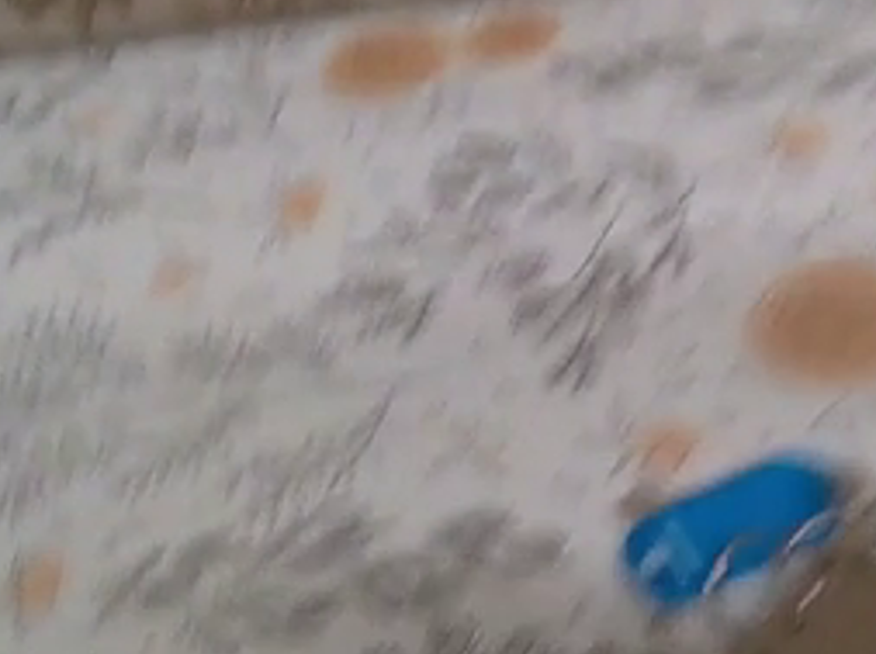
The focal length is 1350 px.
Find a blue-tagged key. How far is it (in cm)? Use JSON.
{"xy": [773, 510], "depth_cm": 28.1}
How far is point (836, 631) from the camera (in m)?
0.263
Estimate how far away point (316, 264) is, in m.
0.365
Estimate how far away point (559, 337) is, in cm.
33.1
